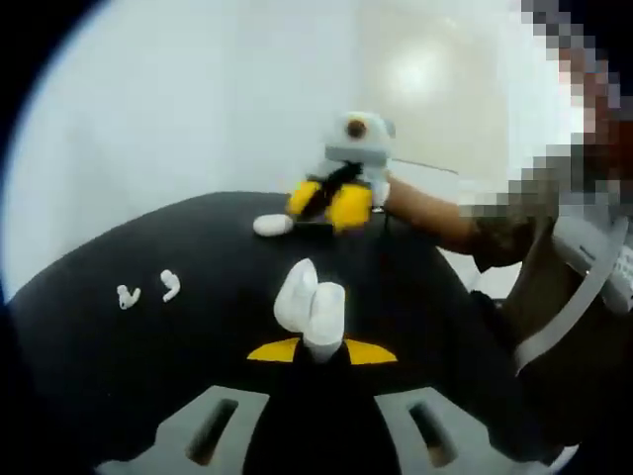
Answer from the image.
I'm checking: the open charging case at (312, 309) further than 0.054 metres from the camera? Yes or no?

yes

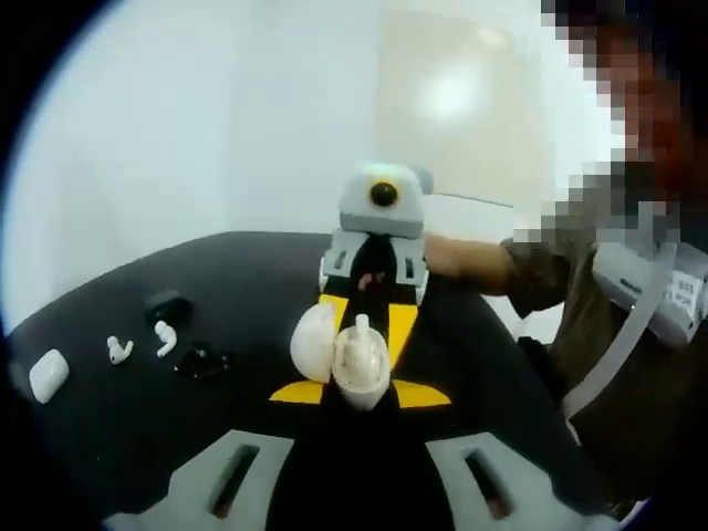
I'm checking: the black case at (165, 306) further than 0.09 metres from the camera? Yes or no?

yes

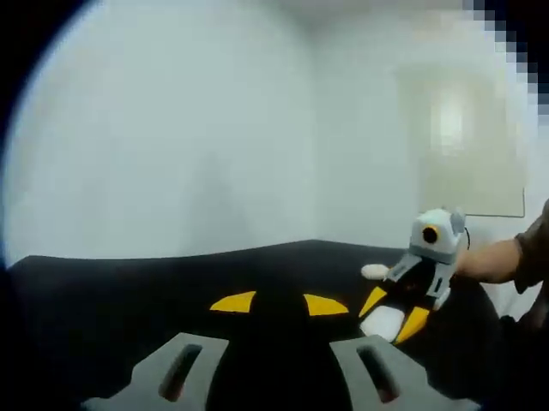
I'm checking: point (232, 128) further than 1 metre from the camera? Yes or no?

no

